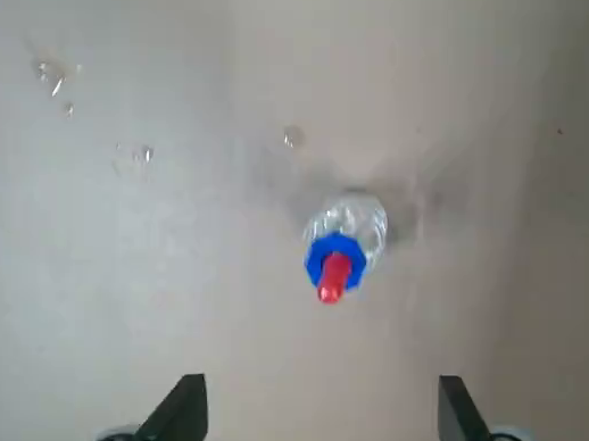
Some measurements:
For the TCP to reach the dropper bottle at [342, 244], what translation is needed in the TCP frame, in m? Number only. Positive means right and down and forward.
[0.004, -0.035, 0.103]
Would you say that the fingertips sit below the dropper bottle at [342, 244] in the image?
yes
